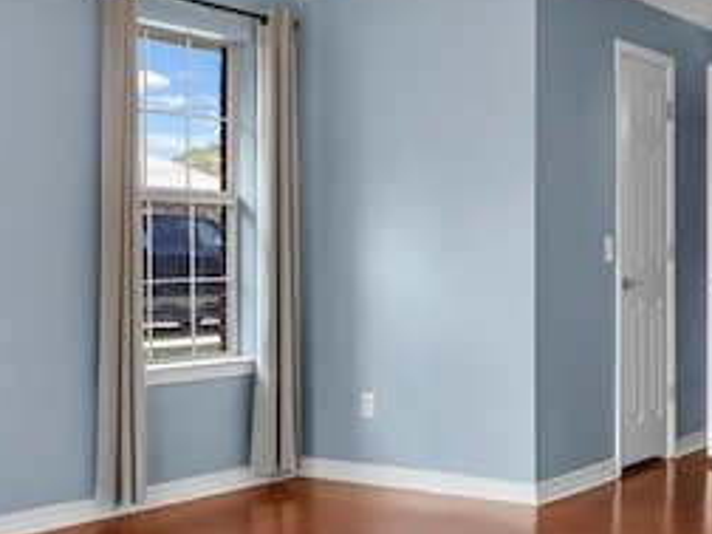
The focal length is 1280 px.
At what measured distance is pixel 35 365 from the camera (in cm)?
524

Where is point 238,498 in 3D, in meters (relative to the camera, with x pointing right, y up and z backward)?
(-0.53, -1.06, -5.91)

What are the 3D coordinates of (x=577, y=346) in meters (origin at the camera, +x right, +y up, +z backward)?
(1.07, -0.38, -6.15)

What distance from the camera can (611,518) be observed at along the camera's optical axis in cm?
551

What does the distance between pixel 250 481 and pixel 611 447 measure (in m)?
1.82

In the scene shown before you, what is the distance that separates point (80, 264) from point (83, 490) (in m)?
0.95

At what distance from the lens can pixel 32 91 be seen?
5.21m

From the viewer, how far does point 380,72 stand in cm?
624

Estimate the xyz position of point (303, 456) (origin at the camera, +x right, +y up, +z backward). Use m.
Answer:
(-0.26, -0.95, -6.46)

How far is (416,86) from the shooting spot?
20.1ft

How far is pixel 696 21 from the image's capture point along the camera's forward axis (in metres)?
7.44

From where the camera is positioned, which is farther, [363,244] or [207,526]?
[363,244]

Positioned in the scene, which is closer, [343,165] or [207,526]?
[207,526]

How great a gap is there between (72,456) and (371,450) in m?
1.53

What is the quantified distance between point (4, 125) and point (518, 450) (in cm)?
265

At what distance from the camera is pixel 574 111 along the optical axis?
241 inches

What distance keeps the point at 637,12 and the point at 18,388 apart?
3.73 metres

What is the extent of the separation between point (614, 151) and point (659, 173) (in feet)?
2.00

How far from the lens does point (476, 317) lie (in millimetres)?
5955

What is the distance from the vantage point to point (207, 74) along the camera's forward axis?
6227 mm
